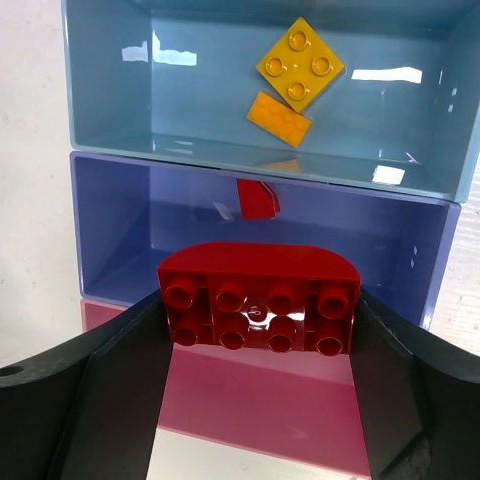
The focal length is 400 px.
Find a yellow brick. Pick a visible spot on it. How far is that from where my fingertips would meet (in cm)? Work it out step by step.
Where the fingertips would meet: pixel (261, 294), depth ≈ 14.9 cm
Yellow brick: pixel (300, 65), depth ≈ 18.9 cm
Forward = object depth − fingertip depth = 18.9 − 14.9 = 4.0 cm
Right of the fingertips ≈ 1.7 cm
Down from the fingertips ≈ -10.4 cm
Total distance = √(forward² + right² + down²) = √(4.0² + 1.7² + (-10.4)²) = 11.3 cm
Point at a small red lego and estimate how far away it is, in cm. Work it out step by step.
Pixel: (283, 299)
Edge pixels: (162, 291), (355, 303)
Size in the image = √((355 − 162)² + (303 − 291)²) = 193 px
Real size ≈ 6.0 cm
Depth = focal length × real size / size in the image = 400 × 6.0 / 193 = 12.4 cm
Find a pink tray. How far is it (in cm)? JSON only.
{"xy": [287, 405], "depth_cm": 24.0}
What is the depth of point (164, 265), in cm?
12.4
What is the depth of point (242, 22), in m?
0.20
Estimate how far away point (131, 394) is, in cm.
10.0
